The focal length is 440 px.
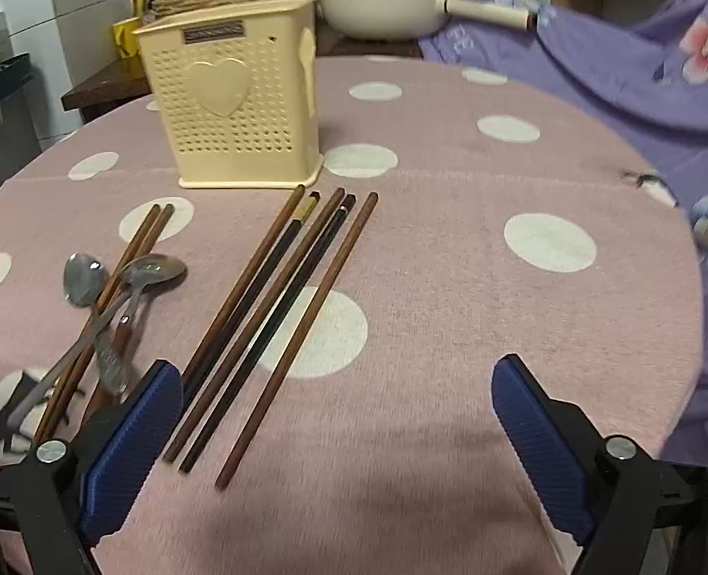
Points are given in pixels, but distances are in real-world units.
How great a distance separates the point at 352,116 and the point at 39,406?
42.8 centimetres

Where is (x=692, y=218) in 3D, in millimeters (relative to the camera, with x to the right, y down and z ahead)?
(459, -78, 449)

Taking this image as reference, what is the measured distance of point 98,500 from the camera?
63mm

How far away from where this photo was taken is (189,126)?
13.18 inches

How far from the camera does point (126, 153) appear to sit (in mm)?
454

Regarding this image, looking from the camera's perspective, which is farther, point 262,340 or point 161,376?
point 262,340

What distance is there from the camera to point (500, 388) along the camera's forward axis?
0.110 metres

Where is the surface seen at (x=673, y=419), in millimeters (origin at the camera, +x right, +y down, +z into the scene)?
(173, 77, 181)

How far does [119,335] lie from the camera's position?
0.233 meters

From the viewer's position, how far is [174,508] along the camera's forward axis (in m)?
0.170

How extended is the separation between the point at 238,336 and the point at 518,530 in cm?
18.2

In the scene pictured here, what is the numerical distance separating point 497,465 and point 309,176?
276 millimetres

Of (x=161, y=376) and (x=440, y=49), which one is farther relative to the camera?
(x=440, y=49)

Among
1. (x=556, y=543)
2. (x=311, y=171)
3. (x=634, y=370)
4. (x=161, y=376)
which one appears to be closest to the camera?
(x=161, y=376)

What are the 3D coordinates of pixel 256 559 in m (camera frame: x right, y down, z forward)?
(-0.040, 0.117, 0.155)

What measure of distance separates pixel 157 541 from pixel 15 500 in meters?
0.135

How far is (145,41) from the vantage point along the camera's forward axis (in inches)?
10.84

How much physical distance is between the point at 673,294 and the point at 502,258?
13.3 cm

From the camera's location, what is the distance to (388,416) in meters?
0.206

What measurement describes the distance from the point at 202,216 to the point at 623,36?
2.714ft

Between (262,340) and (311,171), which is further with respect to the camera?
(311,171)

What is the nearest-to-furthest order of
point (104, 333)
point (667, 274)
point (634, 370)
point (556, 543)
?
point (556, 543)
point (634, 370)
point (104, 333)
point (667, 274)

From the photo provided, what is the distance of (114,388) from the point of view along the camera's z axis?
20.1 cm
